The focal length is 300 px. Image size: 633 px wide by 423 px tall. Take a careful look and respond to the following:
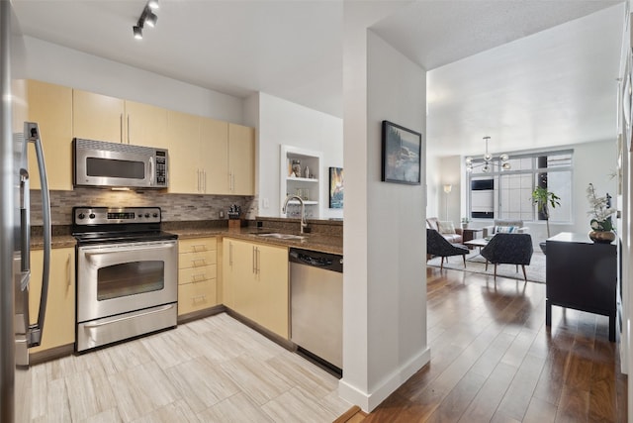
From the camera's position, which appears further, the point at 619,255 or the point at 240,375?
the point at 619,255

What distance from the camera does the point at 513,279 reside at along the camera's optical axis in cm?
465

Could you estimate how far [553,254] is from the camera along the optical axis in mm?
2887

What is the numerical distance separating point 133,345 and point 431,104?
4.52 meters

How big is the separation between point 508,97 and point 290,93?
9.50ft

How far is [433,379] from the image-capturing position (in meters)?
2.02

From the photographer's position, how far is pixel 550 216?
766cm

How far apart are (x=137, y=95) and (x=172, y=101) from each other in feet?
1.16

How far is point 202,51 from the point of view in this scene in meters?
2.80

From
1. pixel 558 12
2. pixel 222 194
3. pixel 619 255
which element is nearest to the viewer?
pixel 558 12

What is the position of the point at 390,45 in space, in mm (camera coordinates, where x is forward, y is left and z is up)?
(1860, -460, 1038)

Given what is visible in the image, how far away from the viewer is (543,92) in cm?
377

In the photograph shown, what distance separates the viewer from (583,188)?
695cm

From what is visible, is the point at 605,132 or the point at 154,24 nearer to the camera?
the point at 154,24

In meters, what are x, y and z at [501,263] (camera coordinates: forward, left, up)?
(4.60, -2.86, -0.79)

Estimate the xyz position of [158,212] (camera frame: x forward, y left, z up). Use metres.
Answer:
(3.26, 1.73, -0.01)

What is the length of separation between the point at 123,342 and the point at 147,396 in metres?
0.94

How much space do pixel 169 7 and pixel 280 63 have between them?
112 centimetres

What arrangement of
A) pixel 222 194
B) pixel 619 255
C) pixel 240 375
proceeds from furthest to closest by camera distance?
pixel 222 194
pixel 619 255
pixel 240 375

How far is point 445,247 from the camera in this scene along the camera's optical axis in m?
5.14

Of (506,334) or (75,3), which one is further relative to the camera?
(506,334)

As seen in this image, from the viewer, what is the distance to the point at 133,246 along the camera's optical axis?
2.60 m

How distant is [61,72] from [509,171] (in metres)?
9.66
